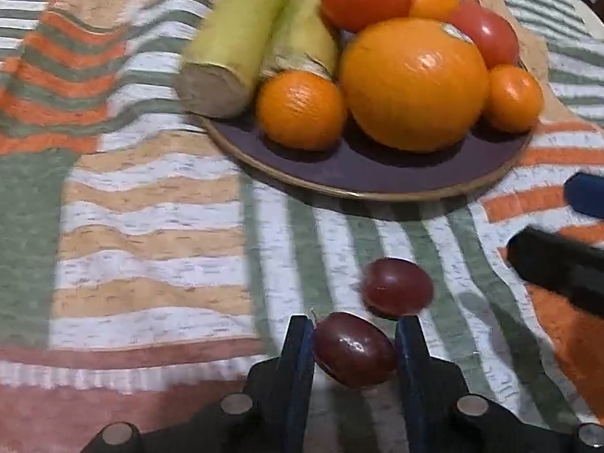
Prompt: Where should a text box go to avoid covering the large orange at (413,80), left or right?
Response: left

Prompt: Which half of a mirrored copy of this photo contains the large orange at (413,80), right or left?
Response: left

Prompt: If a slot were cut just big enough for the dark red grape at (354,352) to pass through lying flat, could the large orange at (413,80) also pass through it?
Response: no

